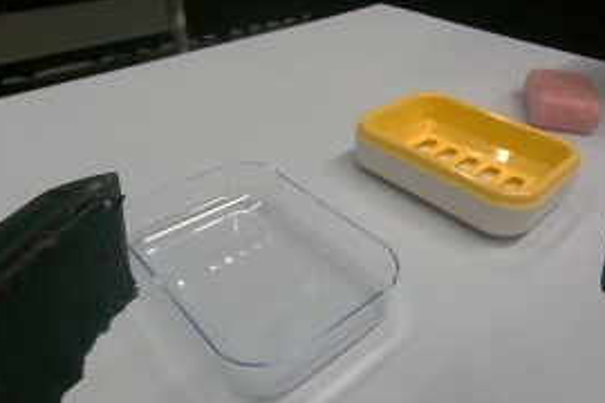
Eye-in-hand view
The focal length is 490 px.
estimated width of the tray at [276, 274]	3.6 in
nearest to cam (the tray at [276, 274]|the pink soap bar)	the tray
